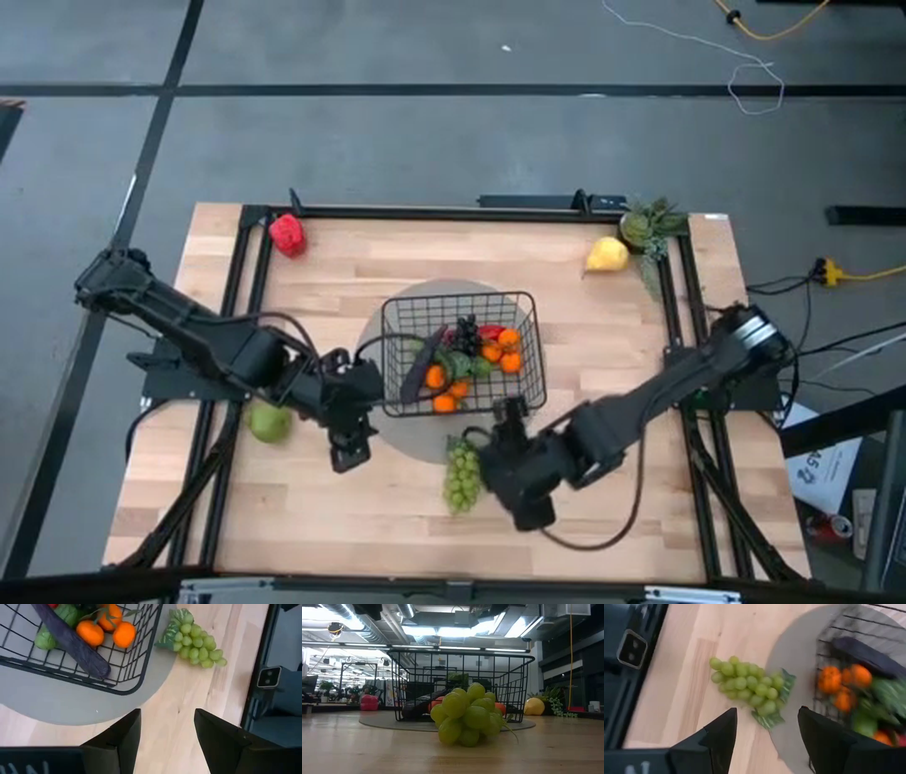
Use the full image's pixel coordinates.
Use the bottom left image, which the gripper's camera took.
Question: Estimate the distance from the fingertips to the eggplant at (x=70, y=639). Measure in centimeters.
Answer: About 19.1 cm.

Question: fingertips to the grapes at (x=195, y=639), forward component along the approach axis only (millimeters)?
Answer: About 201 mm.

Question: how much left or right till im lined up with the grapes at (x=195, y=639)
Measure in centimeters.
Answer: 7.0 cm to the right.

